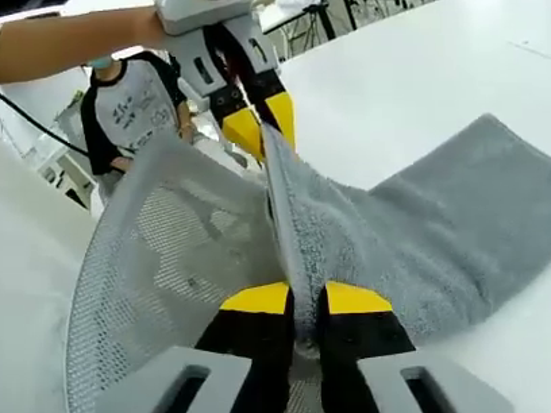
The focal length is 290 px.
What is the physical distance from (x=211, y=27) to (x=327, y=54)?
596 millimetres

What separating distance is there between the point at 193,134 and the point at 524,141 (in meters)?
1.007

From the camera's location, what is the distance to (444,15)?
59.1 centimetres

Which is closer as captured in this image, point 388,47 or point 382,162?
point 382,162

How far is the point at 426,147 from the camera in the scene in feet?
1.088

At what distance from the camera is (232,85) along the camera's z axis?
20.7 centimetres

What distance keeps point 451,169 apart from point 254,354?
1.031ft

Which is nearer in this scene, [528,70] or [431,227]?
[431,227]

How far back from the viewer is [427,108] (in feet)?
1.237

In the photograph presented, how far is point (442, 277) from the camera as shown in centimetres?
21.6

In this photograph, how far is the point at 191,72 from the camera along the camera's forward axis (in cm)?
20.0

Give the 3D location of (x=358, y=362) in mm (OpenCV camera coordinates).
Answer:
(21, 42, 66)

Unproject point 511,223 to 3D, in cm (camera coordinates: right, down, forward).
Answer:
(22.9, 2.9, 21.2)

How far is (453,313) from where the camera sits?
0.194m

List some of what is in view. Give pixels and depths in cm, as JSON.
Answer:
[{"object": "towel", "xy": [446, 226], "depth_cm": 25.1}, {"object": "person", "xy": [128, 118], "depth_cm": 94.8}]

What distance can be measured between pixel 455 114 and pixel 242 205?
1.091ft

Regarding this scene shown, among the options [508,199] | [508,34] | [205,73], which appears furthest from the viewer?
[508,34]

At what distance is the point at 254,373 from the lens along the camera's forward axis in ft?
0.209
